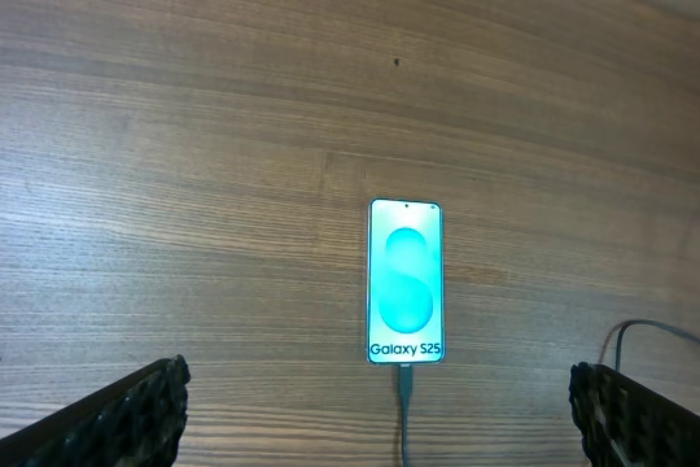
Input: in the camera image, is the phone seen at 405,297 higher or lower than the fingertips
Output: higher
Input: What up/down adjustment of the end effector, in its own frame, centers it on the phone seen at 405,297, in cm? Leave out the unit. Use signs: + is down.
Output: 14.4
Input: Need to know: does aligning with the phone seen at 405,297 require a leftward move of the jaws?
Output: no
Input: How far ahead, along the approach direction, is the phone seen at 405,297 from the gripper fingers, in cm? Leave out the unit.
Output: 24.3
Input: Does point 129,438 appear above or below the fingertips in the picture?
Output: below
